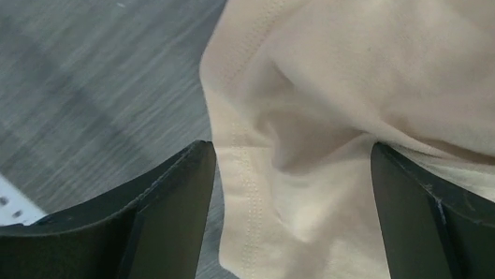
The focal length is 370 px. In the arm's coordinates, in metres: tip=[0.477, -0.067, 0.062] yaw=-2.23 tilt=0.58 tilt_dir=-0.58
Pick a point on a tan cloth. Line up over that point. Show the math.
Tan cloth: at (416, 15)
Where the gripper would land: (294, 133)
Gap right in the picture ≈ 0.052 m
Gap up in the picture ≈ 0.053 m
Picture right, in the arm's axes = (cos(yaw), sin(yaw)) = (cos(-2.23), sin(-2.23)) = (-0.612, -0.790)
Picture up, in the arm's axes = (-sin(yaw), cos(yaw)) = (0.790, -0.612)
Move = gap right × picture right + gap up × picture up = 0.052 × (-0.612, -0.790) + 0.053 × (0.790, -0.612) = (0.010, -0.074) m
Goal = tip + move = (0.477, -0.067) + (0.010, -0.074) = (0.487, -0.141) m
Distance to move = √(0.010² + (-0.074)²) = 0.075 m
Lined up before the move (within 0.02 m)? 0.075 ≥ 0.02, so no
